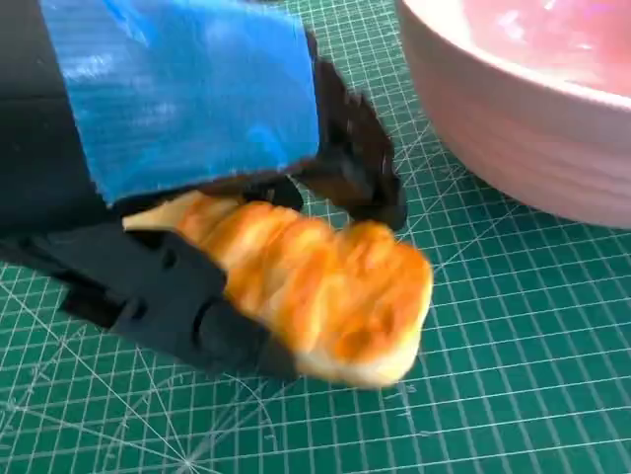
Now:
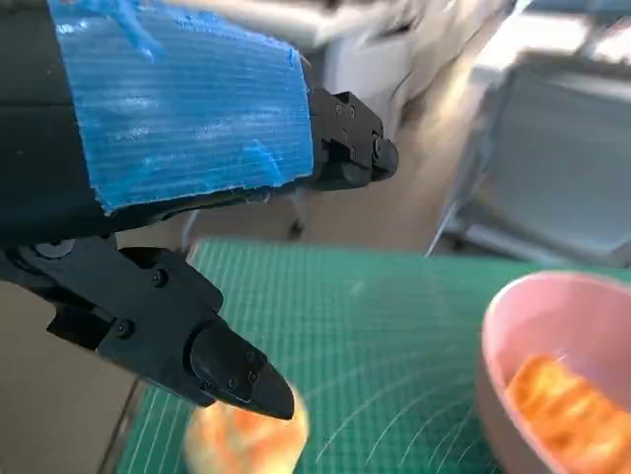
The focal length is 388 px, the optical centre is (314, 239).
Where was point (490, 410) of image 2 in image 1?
[412, 64]
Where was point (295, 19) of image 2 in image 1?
out of view
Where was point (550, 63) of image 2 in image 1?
out of view
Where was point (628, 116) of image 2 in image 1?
out of view
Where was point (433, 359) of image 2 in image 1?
[381, 85]
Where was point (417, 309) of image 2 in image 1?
[364, 37]
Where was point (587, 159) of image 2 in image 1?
out of view
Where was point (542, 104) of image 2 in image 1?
out of view
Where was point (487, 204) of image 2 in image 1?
out of view
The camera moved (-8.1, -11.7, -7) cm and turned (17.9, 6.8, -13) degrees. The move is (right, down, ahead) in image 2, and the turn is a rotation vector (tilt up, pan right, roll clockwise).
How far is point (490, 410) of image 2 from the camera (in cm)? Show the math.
In image 1: (412, 64)
Lens distortion: small
With the camera's turn undone = (412, 64) rotated by (-17.9, -6.8, 13) degrees = (379, 216)
Shift in y = 216 - 410 = -194 px
Pixels from centre = 216 - 239 = -23 px
Depth = (focal length · move down - pixels from centre · move ahead) / shift = (388 · (-11.7) - (-23) · (-7)) / (-194) = (-4539.6 - 161) / (-194) = -4700.6 / (-194) = 24.2 cm
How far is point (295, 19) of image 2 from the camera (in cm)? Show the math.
In image 1: out of view, so can't triangulate
Estimated depth ≈ 99.1 cm
